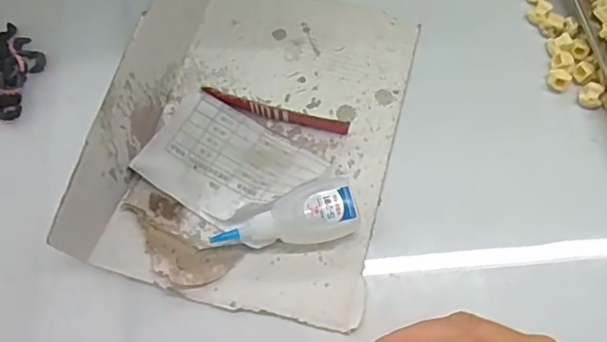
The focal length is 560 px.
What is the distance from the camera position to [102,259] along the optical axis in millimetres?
336

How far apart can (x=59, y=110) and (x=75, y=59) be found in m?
0.040

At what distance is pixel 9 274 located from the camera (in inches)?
13.19

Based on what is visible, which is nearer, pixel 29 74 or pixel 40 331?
pixel 40 331

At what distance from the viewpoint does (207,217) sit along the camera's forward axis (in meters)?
0.346

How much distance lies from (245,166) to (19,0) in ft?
0.704

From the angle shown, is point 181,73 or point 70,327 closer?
point 70,327

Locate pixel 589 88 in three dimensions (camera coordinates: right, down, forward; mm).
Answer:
(198, -57, 385)

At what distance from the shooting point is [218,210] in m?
0.346

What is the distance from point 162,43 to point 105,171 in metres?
0.095

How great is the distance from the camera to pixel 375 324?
1.081 feet

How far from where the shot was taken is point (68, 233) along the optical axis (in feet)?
1.019

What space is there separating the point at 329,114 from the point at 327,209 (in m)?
0.080

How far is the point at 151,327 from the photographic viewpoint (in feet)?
1.062

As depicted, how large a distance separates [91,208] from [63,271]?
0.044 meters

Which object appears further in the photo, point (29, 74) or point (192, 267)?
point (29, 74)

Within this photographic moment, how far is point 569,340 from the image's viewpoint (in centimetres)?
33.2

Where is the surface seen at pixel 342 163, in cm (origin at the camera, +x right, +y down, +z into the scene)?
(2.6, -0.5, 36.8)

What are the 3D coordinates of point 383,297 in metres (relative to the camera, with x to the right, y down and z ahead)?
(0.048, 0.076, 0.336)

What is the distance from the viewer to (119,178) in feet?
1.135
